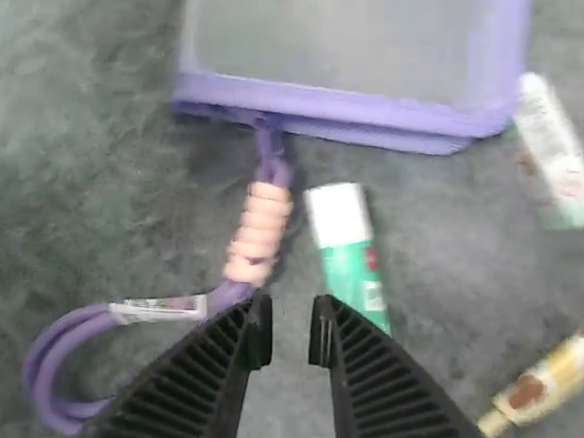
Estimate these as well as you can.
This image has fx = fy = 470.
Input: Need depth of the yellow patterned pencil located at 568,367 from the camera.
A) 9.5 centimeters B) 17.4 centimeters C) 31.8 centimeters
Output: B) 17.4 centimeters
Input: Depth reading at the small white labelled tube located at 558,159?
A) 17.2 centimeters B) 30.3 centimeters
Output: A) 17.2 centimeters
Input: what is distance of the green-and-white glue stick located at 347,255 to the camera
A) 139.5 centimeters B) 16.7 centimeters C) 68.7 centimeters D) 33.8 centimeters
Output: B) 16.7 centimeters
